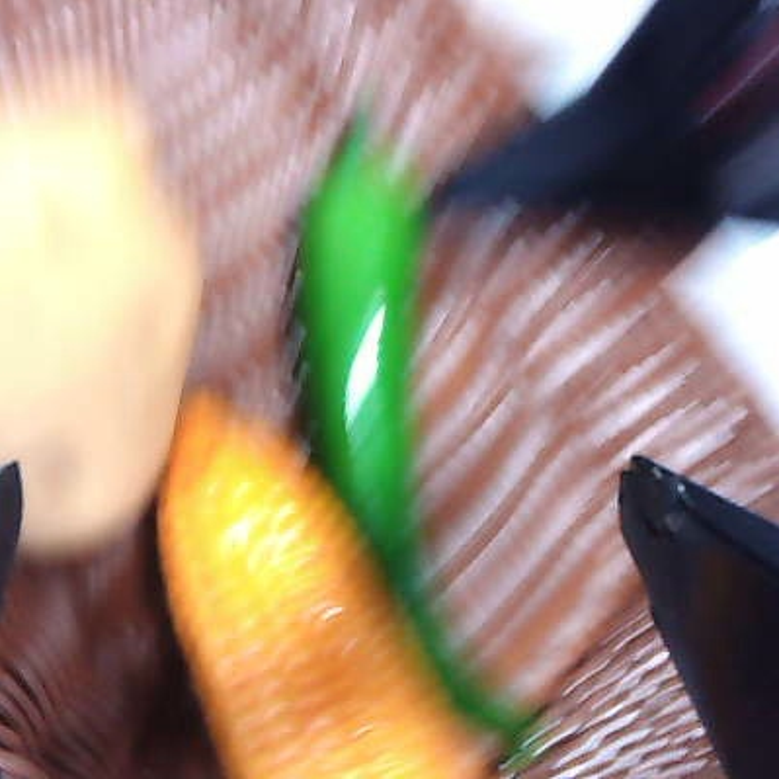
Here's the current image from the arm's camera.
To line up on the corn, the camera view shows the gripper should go down.
